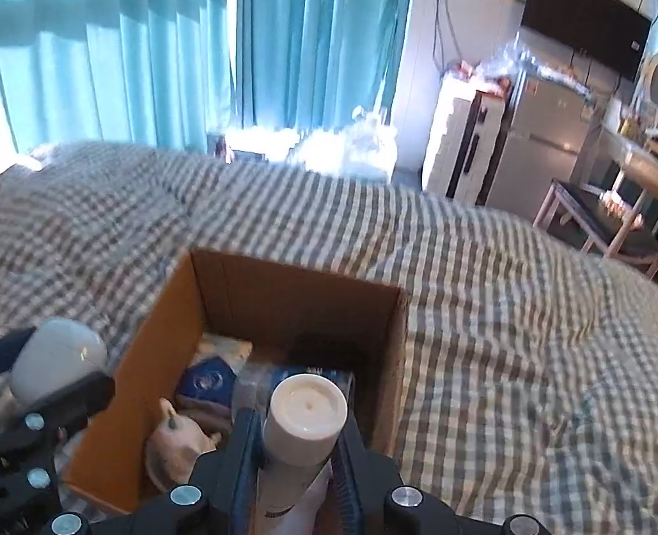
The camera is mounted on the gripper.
Query: For the surface at <102, 197> and the surface at <96, 88>, which is farther from the camera? Return JSON.
Result: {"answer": "surface at <96, 88>"}
Query: I'd like to know the distance between the surface at <103, 327> and the surface at <13, 231>. Answer in cm. A rough figure will do. Return JSON.
Result: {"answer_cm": 21}
Query: Please report the distance between the lens and the surface at <82, 374>. Answer in cm. A rough figure will do. Return JSON.
Result: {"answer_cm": 14}
Query: How far does the surface at <442, 323> lie from the point of view of this shot, in cm? A rough figure will do. Return JSON.
Result: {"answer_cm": 42}
Query: depth from camera for the surface at <13, 231>
Answer in cm. A rough figure will do. Return JSON.
Result: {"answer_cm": 39}
Query: Quick one: how much further out is the surface at <440, 240> than the surface at <103, 327>, in cm? A rough figure will do. Return JSON.
Result: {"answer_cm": 15}
Query: Between the surface at <82, 374> and the surface at <442, 323>, what's the distance, in cm? A rough figure will do. Return JSON.
Result: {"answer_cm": 36}
Query: Any idea how far the surface at <102, 197> is from the surface at <96, 88>, in cm? A rough figure will do. Return JSON.
Result: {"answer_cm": 85}
